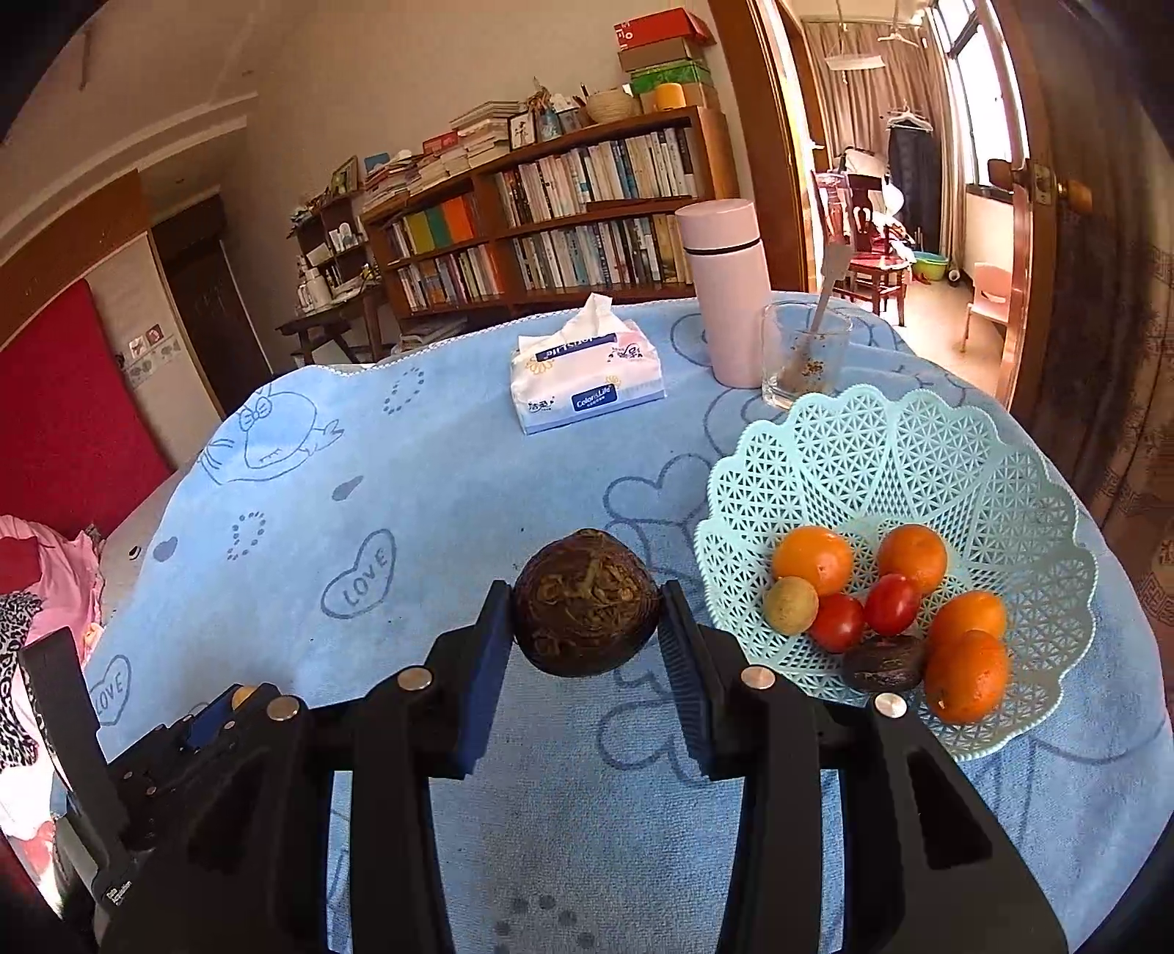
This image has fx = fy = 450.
Before I pick it up, is the dark brown wrinkled fruit at x=585, y=602 wider than 5 centimetres? Return JSON.
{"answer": false}
What's the z-distance of the pale blue basket at x=954, y=470 from the camera? (in cm) Return JSON.
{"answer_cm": 20.4}
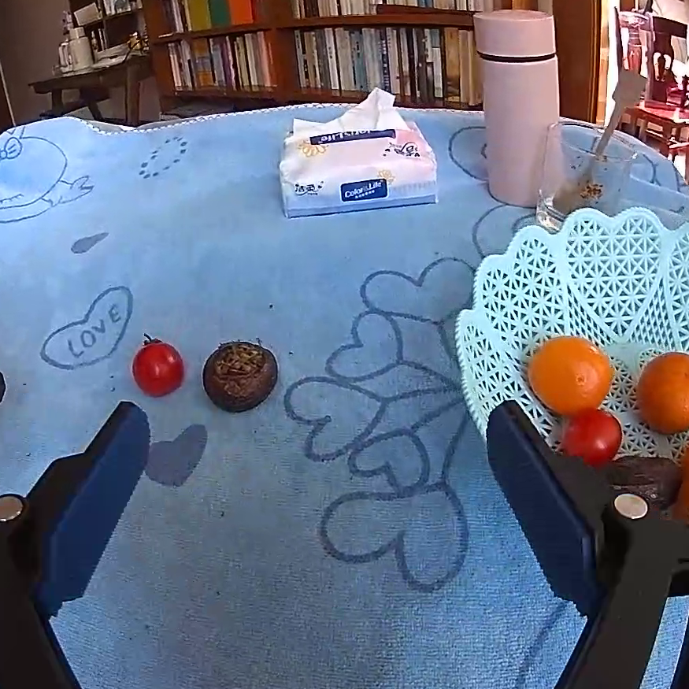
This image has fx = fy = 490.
Before I pick it up, is the tissue pack at x=356, y=168 wider than 20 centimetres? Return JSON.
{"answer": false}
What's the z-distance of the spoon at x=583, y=176 from the camera? (in cm) Return JSON.
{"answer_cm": 30.0}
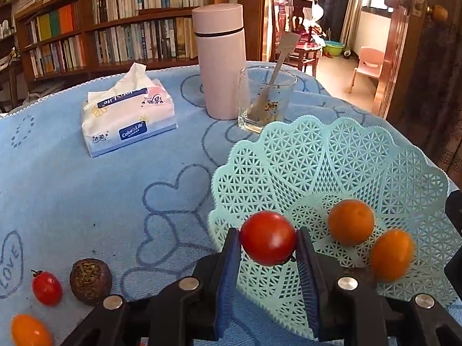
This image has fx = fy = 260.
What's the z-distance of the red cherry tomato at x=267, y=237 from the camera? (in cm) Return JSON.
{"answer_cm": 11.1}
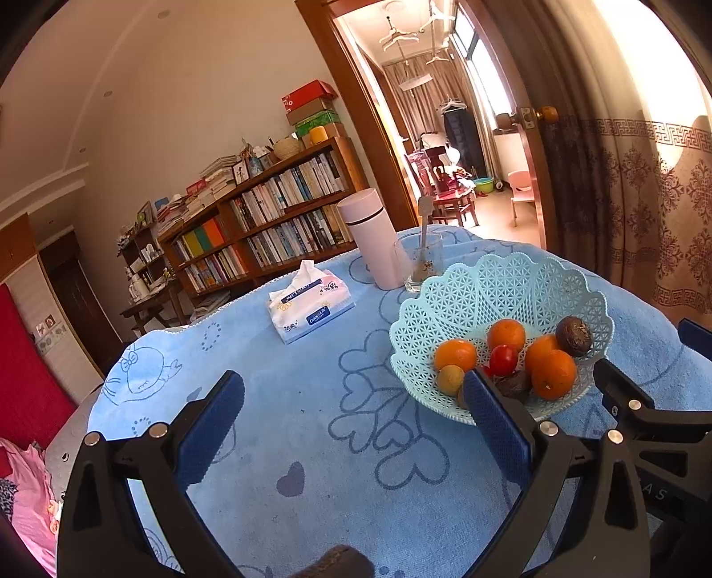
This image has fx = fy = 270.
What's the z-distance of the tissue pack at x=309, y=306 from the camera? (in cm) Return JSON.
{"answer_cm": 40.7}
